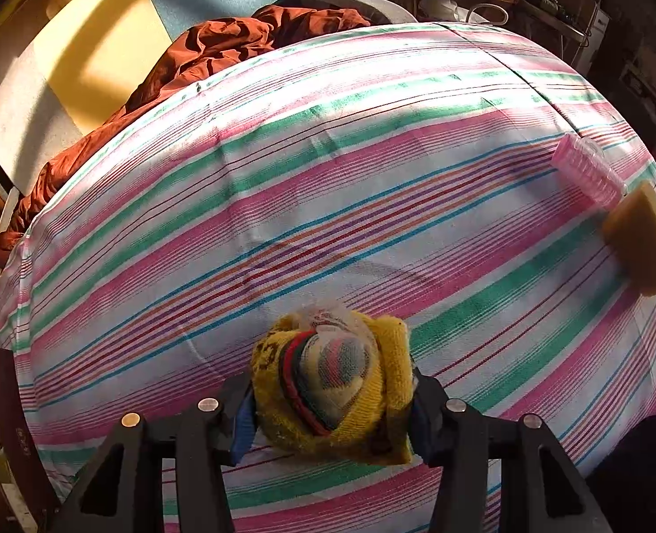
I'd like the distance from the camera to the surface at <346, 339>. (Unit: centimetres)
8.6 cm
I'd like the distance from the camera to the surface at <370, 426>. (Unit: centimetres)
7.8 cm
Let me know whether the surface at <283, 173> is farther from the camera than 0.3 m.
no
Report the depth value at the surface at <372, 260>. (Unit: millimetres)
144 mm
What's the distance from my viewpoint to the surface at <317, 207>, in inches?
6.3 in
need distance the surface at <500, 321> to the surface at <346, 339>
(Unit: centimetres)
9.2 cm
